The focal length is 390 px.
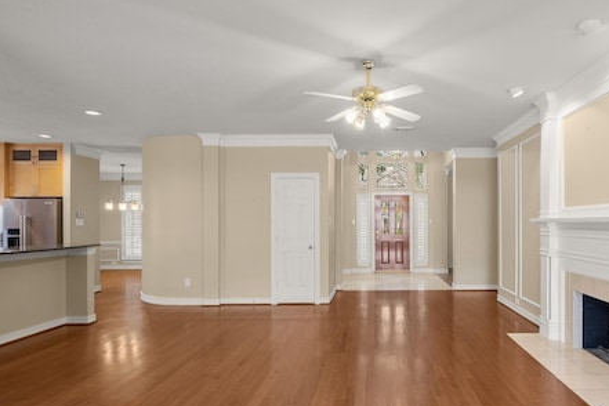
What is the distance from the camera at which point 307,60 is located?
11.4 feet

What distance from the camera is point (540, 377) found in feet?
10.1

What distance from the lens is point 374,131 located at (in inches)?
238

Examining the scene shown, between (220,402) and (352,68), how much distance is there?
2.99 meters

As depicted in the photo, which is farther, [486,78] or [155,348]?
[155,348]

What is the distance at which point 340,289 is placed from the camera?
7.73m

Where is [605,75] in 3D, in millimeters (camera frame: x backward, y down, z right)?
(-3189, -1119, 2643)

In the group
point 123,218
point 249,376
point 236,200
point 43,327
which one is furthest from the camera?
point 123,218

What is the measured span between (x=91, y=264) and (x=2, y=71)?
2.56 meters

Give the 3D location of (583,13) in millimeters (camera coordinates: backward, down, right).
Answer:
(-2531, -1298, 1914)

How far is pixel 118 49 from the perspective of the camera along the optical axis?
3463 millimetres

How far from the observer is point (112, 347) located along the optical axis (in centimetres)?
449

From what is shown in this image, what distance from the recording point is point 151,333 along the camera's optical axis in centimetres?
500

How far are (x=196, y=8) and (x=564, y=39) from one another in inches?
107

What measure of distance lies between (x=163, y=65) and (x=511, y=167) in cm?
488

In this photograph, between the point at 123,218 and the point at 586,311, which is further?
the point at 123,218

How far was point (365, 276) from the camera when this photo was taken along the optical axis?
941 centimetres

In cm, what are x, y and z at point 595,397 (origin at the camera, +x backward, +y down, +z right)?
(-268, 149, 224)

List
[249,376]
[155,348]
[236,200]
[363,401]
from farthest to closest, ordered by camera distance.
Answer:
[236,200], [155,348], [249,376], [363,401]

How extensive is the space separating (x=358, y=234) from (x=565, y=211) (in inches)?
261

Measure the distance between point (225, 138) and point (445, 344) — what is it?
4.52 m

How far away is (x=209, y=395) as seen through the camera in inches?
123

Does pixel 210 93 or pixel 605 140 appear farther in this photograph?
pixel 210 93
